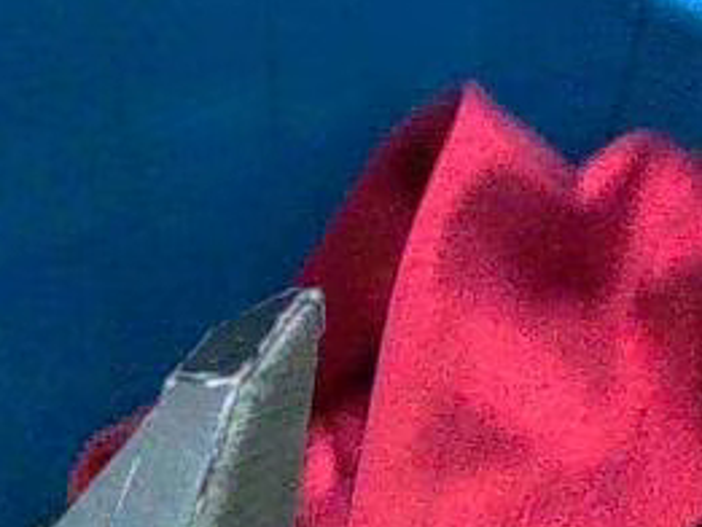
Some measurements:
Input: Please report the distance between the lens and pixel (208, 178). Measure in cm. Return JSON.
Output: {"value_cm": 29.8}
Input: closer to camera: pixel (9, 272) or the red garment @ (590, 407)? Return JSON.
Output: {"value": "red garment @ (590, 407)"}
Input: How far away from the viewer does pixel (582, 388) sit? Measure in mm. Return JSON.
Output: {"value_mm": 200}
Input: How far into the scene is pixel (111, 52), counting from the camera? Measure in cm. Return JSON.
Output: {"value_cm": 26.9}
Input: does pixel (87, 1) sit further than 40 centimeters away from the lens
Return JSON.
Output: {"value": false}
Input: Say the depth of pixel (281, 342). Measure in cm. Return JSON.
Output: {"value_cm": 10.0}
